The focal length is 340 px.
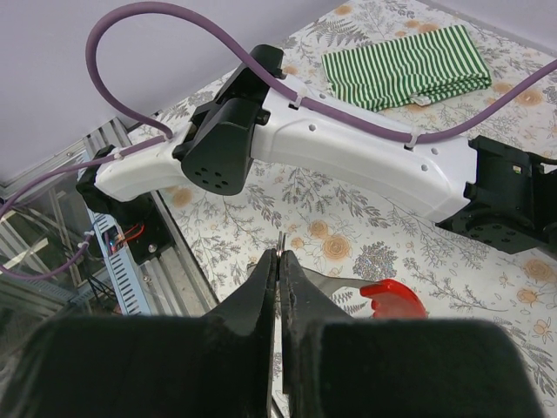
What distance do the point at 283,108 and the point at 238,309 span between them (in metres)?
0.204

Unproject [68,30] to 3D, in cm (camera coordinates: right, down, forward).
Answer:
(-39.3, -33.7, 62.0)

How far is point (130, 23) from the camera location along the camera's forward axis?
26.32 inches

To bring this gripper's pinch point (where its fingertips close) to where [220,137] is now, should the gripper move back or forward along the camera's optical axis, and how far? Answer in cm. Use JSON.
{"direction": "forward", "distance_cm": 11.0}

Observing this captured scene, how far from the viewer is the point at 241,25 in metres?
0.793

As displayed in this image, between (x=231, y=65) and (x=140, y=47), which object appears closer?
(x=140, y=47)

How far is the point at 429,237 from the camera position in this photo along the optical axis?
469 mm

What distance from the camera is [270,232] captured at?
0.530 m

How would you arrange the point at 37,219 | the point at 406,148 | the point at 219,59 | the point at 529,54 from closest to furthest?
1. the point at 406,148
2. the point at 529,54
3. the point at 37,219
4. the point at 219,59

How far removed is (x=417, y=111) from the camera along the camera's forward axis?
0.592 metres

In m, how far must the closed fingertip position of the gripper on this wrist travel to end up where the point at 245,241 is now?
0.387

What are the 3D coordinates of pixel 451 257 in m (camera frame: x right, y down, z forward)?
(0.225, 0.059, 0.449)

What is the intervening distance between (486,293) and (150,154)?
434mm

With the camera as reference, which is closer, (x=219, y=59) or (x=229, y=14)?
(x=229, y=14)

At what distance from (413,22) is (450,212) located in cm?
62.2

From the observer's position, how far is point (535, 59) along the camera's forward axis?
0.596 m

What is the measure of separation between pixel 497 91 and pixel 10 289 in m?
0.989

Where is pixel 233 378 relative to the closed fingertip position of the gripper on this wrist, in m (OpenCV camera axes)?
(-0.005, 0.002, -0.107)

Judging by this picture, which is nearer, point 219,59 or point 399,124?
point 399,124

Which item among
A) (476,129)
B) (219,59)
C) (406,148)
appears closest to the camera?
(406,148)

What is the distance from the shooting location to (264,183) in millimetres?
584

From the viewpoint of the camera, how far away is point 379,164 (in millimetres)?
266

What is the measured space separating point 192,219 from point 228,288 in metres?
0.147

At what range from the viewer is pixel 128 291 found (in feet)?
1.737

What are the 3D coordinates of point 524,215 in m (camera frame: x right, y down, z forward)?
(0.187, 0.002, 0.259)

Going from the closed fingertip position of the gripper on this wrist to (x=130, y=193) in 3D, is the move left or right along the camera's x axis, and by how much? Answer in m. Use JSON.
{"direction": "left", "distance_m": 0.204}

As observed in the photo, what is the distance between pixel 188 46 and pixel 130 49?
0.124 metres
